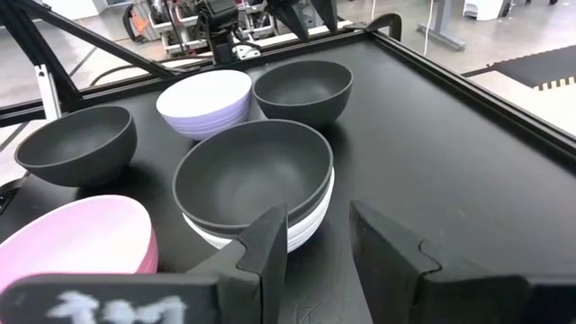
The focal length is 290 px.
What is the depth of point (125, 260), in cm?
30.7
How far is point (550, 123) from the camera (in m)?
0.365
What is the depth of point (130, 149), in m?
0.415
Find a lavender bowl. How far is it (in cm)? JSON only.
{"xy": [205, 102], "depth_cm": 50.4}
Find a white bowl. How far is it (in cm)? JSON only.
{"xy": [315, 219], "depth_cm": 24.7}
